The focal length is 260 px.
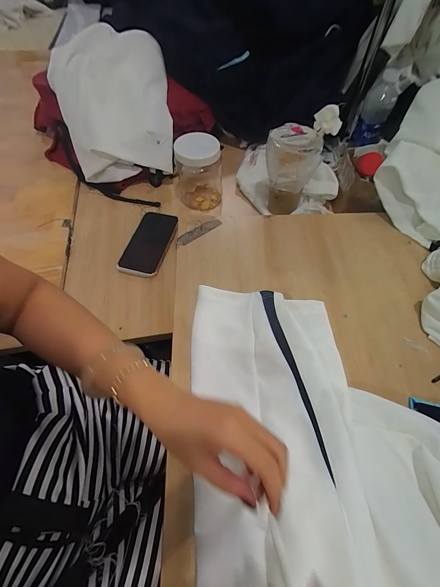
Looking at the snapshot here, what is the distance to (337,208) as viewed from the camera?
596 millimetres

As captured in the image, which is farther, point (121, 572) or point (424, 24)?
point (424, 24)

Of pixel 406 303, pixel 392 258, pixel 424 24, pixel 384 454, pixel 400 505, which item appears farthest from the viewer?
pixel 424 24

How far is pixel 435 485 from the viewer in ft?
0.839

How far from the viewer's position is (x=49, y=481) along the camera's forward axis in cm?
28.1

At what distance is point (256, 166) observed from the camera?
648mm

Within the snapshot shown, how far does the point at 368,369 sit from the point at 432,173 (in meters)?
0.415

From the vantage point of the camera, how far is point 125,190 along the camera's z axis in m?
0.644

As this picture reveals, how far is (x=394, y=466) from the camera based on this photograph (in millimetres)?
279

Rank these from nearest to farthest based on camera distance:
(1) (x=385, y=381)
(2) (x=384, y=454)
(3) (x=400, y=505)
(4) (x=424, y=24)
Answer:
(3) (x=400, y=505) < (2) (x=384, y=454) < (1) (x=385, y=381) < (4) (x=424, y=24)

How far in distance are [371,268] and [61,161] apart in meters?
0.745

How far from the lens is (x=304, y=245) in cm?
49.0

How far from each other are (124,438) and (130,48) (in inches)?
33.40

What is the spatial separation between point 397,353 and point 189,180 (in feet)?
1.939

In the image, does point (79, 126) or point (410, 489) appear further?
point (79, 126)

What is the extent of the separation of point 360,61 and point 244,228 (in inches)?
21.91

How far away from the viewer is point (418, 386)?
34.4cm

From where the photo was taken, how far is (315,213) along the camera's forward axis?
546mm

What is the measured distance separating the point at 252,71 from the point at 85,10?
1269 mm

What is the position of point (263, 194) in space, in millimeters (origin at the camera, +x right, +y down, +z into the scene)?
(106, -231, 618)

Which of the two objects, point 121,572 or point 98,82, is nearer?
point 121,572

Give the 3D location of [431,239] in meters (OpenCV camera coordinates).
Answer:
(0.412, -0.103, 0.476)

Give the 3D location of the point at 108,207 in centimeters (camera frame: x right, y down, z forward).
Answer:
(-24.9, -19.0, 61.5)
